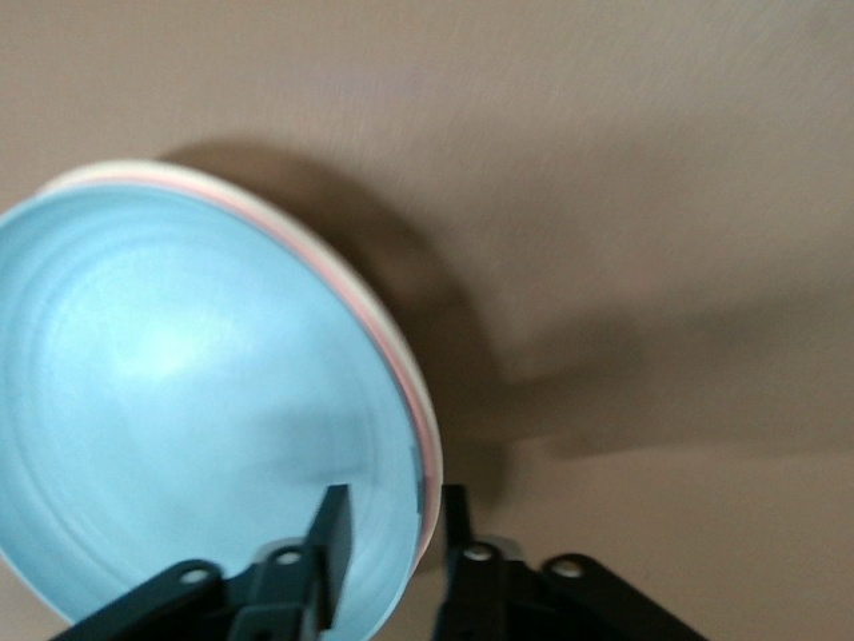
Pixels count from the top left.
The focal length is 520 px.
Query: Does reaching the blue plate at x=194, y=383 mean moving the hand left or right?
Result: Left.
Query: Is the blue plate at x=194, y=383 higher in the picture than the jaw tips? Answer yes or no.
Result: Yes.
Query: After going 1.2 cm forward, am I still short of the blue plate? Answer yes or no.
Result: Yes.
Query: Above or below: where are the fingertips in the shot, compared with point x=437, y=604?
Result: Above.
